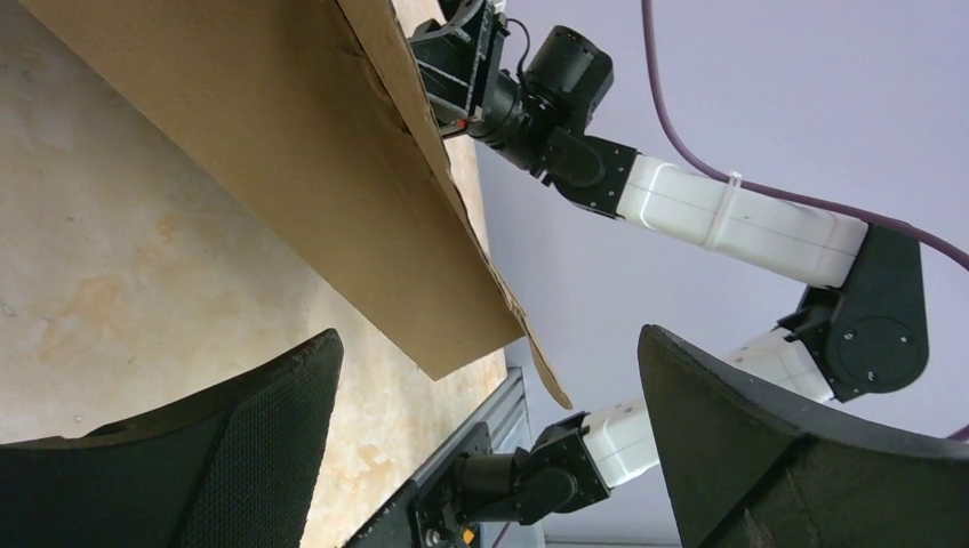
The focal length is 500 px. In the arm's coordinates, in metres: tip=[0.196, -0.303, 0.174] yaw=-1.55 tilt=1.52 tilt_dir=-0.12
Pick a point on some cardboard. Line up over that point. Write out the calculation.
Cardboard: at (273, 82)
Going straight down, the gripper lands at: (99, 390)
Error right in the picture: about -0.055 m (measured in the arm's xy plane; from this camera angle, the point appears right of the landing spot)
Error up in the picture: about 0.073 m
Picture right, in the arm's axes = (cos(yaw), sin(yaw)) = (cos(-1.55), sin(-1.55)) = (0.021, -1.000)
Picture up, in the arm's axes = (-sin(yaw), cos(yaw)) = (1.000, 0.021)
Move = error right * picture right + error up * picture up = -0.055 * (0.021, -1.000) + 0.073 * (1.000, 0.021) = (0.072, 0.057) m
Goal = tip + move = (0.196, -0.303) + (0.072, 0.057) = (0.268, -0.246) m
Length of the move = sqrt(0.072^2 + 0.057^2) = 0.092 m
Lined up to begin with (within 0.02 m)? 0.092 >= 0.02, so no
